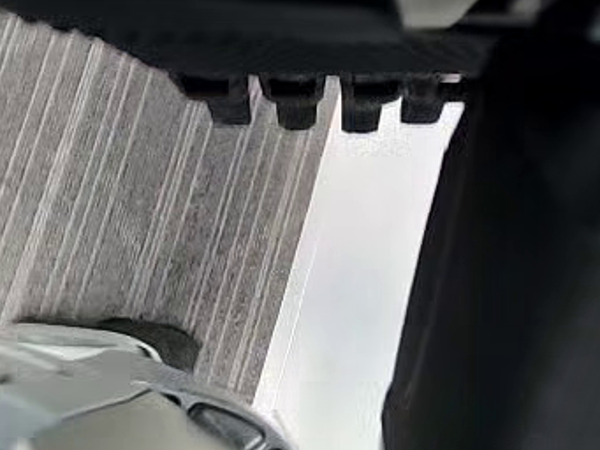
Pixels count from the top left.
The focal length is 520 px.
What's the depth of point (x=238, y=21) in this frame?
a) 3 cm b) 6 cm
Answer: b)
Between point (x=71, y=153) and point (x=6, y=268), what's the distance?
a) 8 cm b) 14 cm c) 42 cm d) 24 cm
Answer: b)
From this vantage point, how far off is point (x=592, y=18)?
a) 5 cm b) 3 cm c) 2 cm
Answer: a)
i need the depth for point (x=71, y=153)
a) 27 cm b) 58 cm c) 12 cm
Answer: b)
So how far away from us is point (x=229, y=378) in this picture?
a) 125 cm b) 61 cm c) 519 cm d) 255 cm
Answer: b)
